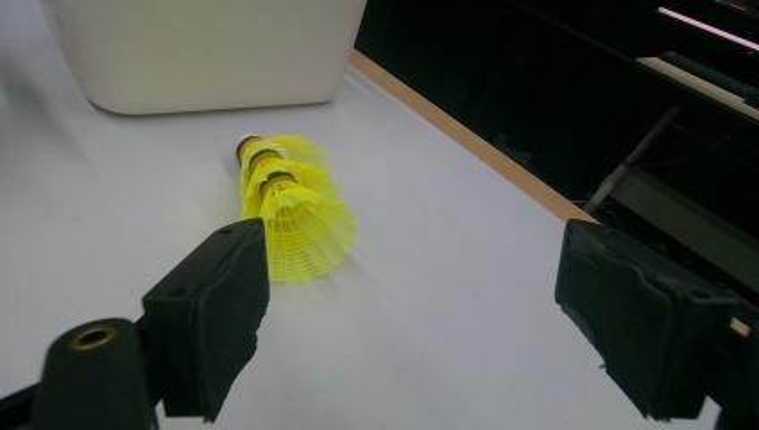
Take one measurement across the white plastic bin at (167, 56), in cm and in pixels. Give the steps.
Actual span ≈ 23.4 cm
Edges: (67, 57), (348, 57)
Span in pixels = 348 - 67 = 281 px
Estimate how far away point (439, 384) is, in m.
0.23
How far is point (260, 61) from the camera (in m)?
0.34
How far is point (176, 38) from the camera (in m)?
0.29
